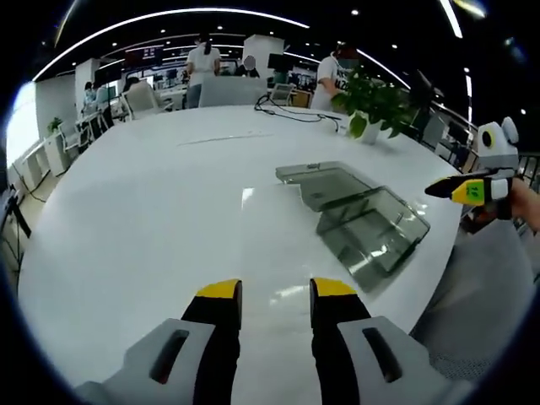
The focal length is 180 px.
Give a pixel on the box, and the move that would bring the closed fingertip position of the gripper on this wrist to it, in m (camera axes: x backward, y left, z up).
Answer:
(371,228), offset (-0.133, -0.150, 0.017)

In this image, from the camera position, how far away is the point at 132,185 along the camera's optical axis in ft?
0.855

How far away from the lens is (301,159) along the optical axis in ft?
1.339

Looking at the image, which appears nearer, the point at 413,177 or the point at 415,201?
the point at 415,201

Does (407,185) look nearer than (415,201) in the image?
No

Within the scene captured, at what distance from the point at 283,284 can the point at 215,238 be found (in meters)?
0.098

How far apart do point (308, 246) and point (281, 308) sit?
87mm

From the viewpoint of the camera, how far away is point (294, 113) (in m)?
0.921

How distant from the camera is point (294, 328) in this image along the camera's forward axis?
0.132 m

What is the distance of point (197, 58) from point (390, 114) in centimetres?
217.8

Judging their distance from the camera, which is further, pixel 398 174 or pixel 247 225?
pixel 398 174

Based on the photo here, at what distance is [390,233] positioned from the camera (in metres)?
0.244

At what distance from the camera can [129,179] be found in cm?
27.4

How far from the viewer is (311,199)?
0.784 feet

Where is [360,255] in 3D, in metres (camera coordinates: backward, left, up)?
(-0.206, -0.113, -0.070)

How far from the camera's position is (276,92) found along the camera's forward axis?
2.527 meters

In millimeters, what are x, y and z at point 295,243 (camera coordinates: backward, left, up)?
(-214, -26, -51)

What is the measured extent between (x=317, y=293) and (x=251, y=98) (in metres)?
1.228
